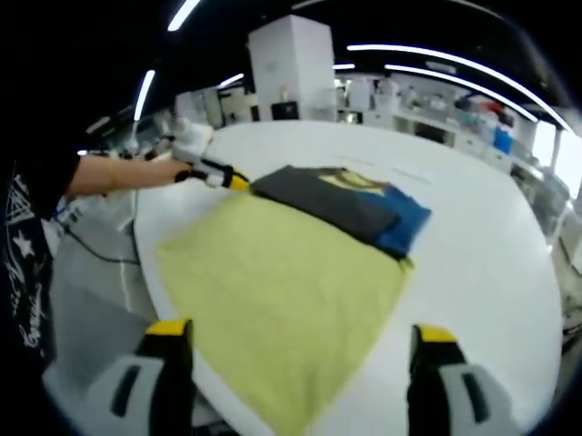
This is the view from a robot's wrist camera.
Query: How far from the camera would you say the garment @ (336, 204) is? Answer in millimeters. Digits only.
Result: 327
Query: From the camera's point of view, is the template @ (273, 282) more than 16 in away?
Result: no
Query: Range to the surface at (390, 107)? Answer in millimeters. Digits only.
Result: 1794
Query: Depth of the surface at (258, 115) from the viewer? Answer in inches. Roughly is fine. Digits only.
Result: 118
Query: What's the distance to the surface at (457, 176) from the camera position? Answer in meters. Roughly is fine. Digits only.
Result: 0.42
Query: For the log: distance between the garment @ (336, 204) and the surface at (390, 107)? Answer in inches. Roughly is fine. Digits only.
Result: 94
